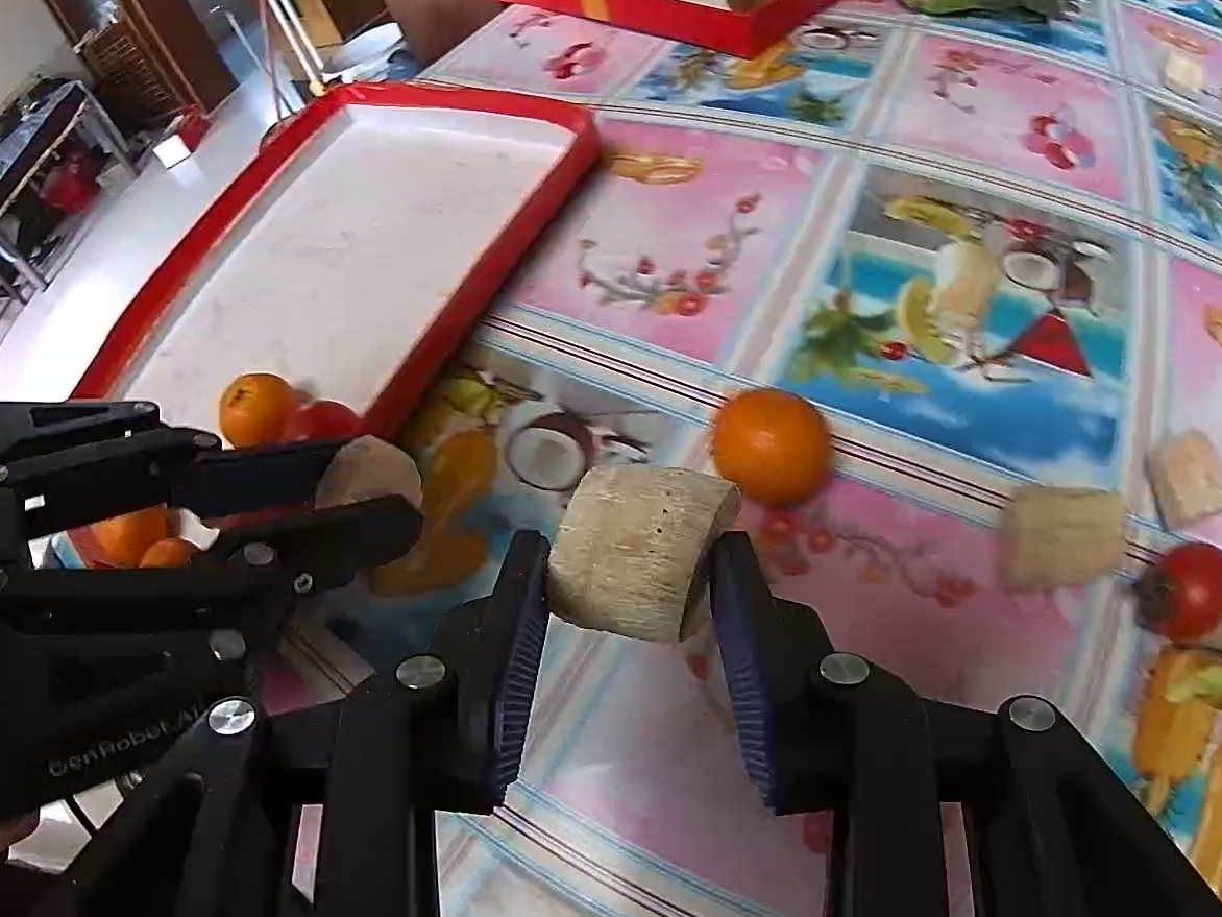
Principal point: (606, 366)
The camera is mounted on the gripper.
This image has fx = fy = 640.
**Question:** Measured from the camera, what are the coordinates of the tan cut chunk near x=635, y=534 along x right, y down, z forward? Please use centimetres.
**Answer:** (0.2, 2.6, 11.1)

